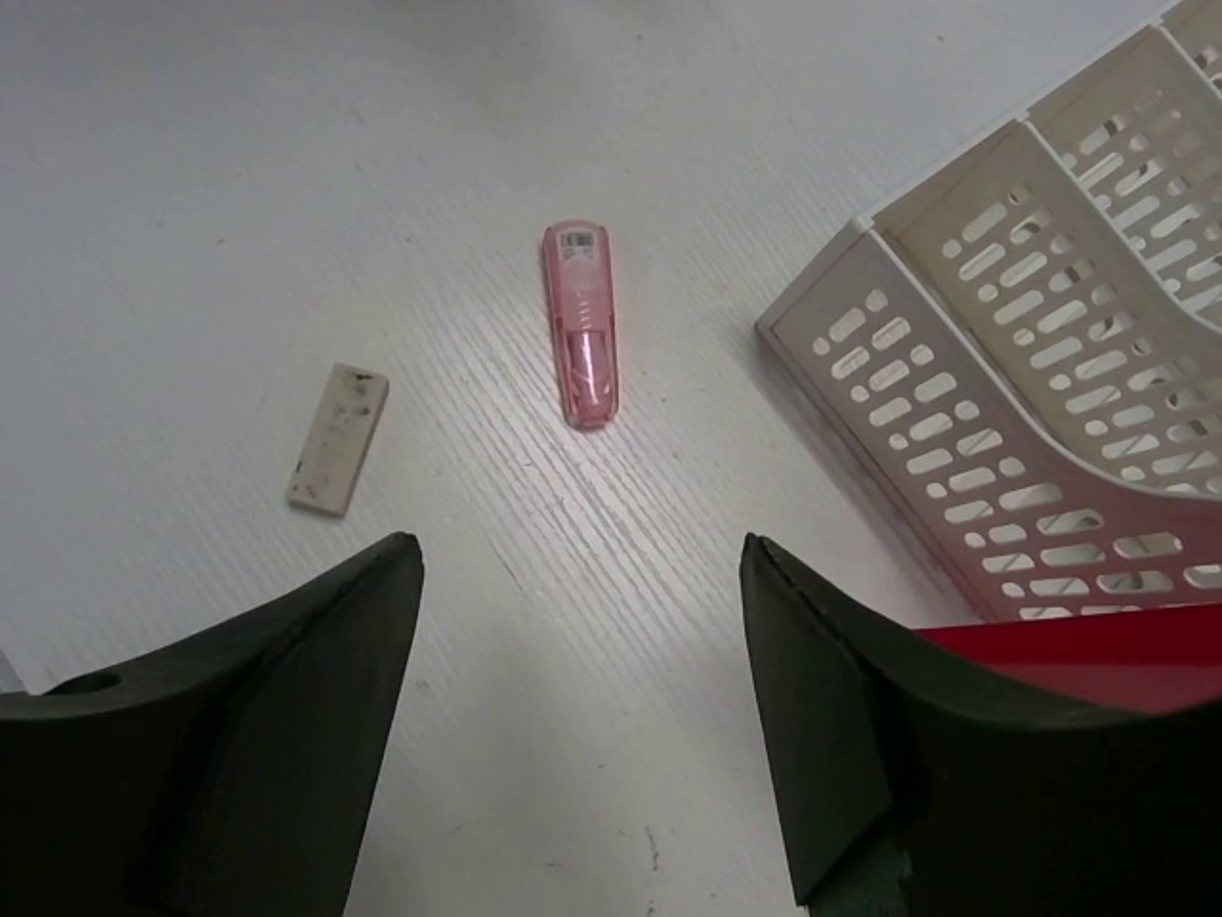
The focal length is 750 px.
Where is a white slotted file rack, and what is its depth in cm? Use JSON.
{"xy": [1033, 381], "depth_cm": 32.6}
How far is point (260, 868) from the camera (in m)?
0.083
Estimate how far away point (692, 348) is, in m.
0.316
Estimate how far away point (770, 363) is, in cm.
32.1
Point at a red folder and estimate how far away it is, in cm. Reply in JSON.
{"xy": [1127, 640], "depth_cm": 15.5}
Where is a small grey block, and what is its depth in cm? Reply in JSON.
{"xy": [340, 438], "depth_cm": 27.3}
